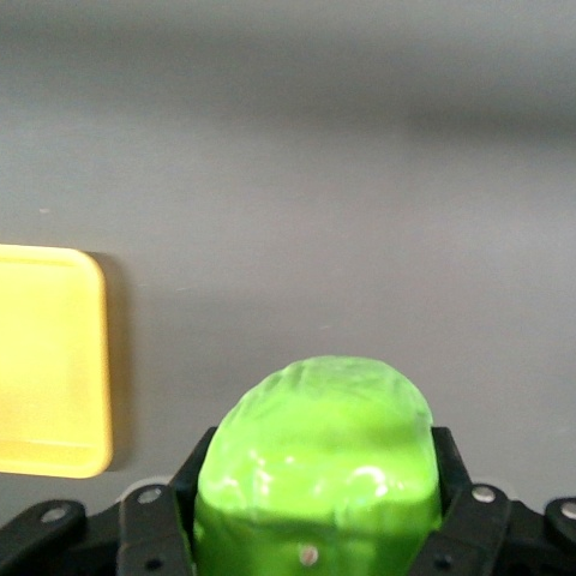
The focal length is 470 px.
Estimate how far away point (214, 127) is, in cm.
47.6
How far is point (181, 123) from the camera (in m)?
0.477
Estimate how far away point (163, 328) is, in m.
0.518
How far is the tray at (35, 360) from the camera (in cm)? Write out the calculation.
Actual size ~ 26.1 cm
Edges: (37, 247), (37, 473)
Apparent size = 473 - 247 = 226 px
Depth = focal length * actual size / apparent size = 470 * 26.1 / 226 = 54.3 cm
